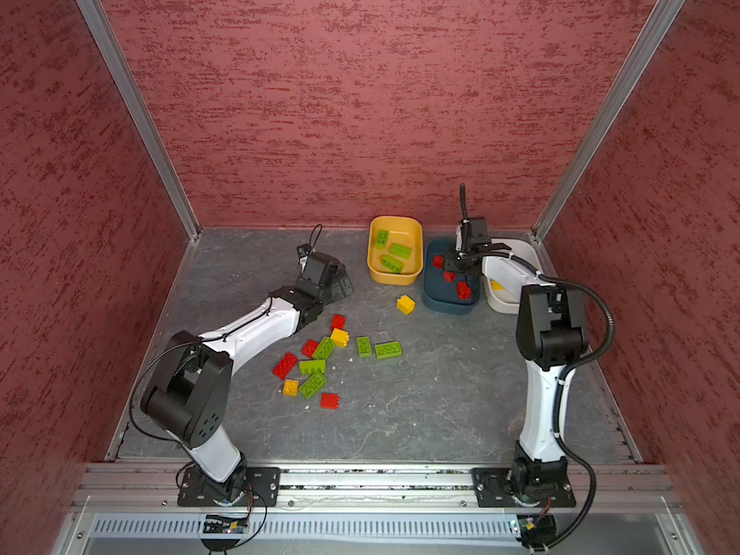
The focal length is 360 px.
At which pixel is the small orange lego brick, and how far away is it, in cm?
(290, 388), 88.3 cm
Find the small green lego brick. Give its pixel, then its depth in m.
(364, 345), 0.947 m
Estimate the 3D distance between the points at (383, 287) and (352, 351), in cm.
22.7
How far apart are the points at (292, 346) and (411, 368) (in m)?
0.315
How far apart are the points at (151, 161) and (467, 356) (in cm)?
102.7
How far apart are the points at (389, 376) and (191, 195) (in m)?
0.833
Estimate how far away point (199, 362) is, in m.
0.504
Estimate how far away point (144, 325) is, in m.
0.989
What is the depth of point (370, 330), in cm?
99.9
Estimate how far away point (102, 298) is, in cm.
81.9
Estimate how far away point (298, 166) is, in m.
1.074
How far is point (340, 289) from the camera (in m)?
0.831
